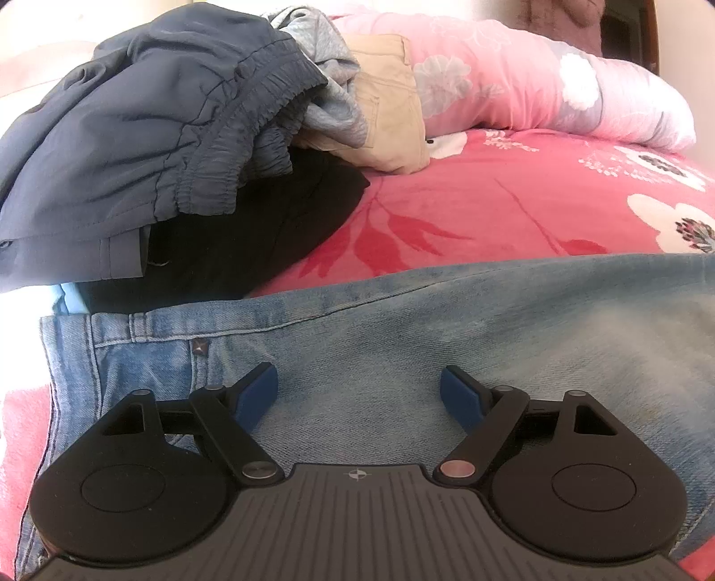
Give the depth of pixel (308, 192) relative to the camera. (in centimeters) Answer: 28.0 centimeters
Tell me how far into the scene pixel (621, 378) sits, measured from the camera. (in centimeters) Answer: 11.9 centimeters
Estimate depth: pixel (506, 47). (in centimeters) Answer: 41.4 centimeters
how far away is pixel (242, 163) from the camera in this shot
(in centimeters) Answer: 16.9 centimeters
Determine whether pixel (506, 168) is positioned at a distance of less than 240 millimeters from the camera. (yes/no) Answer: No
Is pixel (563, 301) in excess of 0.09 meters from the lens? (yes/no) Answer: Yes
